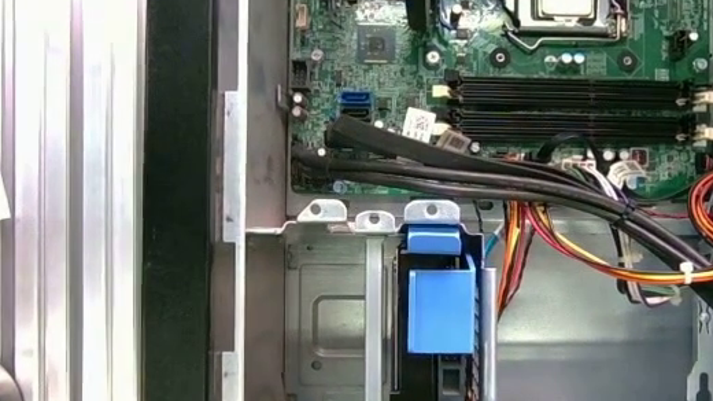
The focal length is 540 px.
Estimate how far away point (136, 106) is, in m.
0.322
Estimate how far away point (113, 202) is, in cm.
32.1
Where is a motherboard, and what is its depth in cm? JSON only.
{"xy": [486, 22], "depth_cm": 31.4}
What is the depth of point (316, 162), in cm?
27.3
